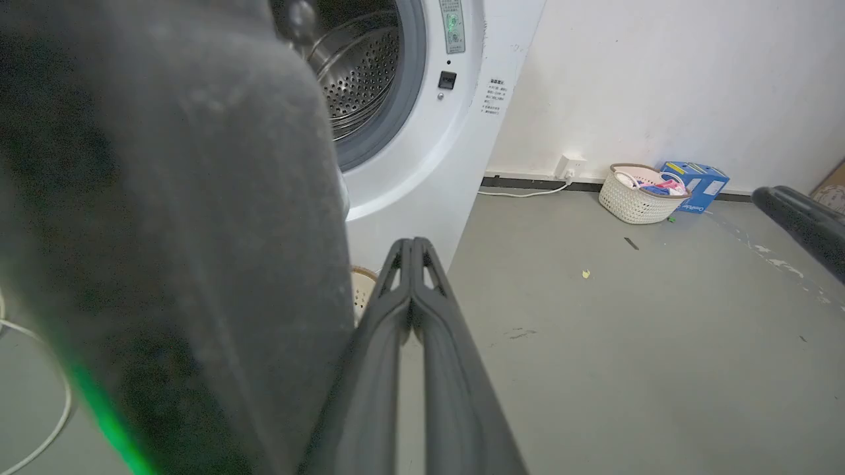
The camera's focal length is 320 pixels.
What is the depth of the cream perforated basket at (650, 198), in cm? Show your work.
Real size ~ 27.7 cm
Edges: (603, 184), (677, 206)
Size in the image = sqrt((677 - 603)**2 + (206 - 184)**2) = 77 px
Depth = focal length * real size / size in the image = 320 * 27.7 / 77 = 115.1 cm
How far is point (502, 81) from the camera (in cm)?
43.5
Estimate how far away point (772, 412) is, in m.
0.67
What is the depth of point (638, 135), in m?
1.24
